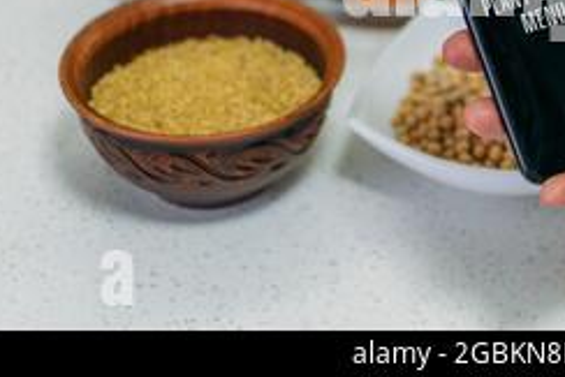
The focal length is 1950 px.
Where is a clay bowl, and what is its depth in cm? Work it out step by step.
Position in the image: (216, 151)
Endpoints: (68, 100), (336, 82)
Span in the image = √((336 - 68)² + (100 - 82)²) = 269 px
Physical span ≈ 13.5 cm
Distance = focal length · physical span / span in the image = 1950 · 13.5 / 269 = 97.9 cm
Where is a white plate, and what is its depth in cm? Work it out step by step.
Position in the image: (394, 89)
Endpoints: (392, 42), (459, 188)
Span in the image = √((459 - 392)² + (188 - 42)²) = 161 px
Physical span ≈ 8.6 cm
Distance = focal length · physical span / span in the image = 1950 · 8.6 / 161 = 104.2 cm
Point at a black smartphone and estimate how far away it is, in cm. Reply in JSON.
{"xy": [536, 8], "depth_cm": 93.7}
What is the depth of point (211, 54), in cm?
103.2
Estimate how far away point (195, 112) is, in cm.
99.1
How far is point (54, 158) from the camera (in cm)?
102.8
